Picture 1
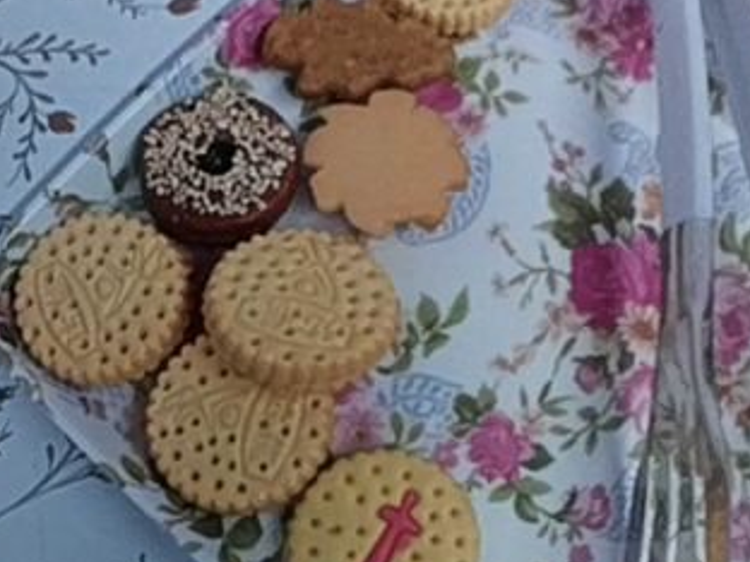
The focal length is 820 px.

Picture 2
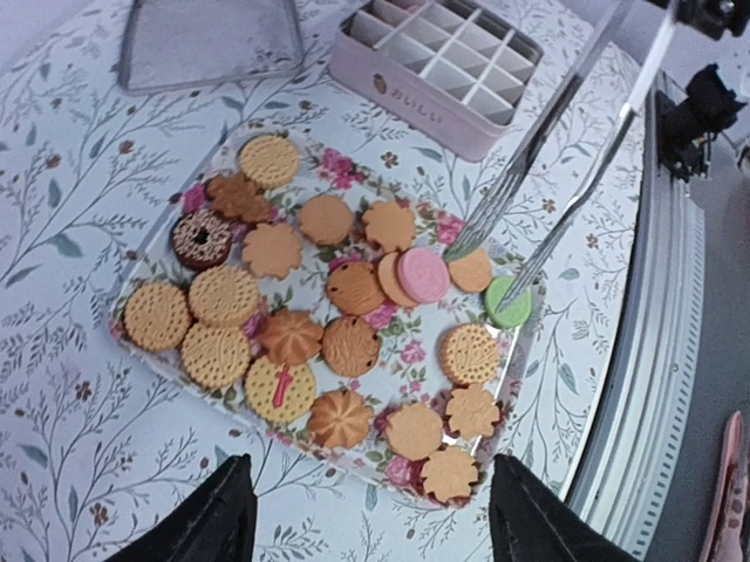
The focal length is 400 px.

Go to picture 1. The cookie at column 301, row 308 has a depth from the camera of 7.8 inches.
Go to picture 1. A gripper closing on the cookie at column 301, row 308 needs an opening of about 1.9 inches.
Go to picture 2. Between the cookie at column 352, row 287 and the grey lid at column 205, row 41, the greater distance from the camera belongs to the grey lid.
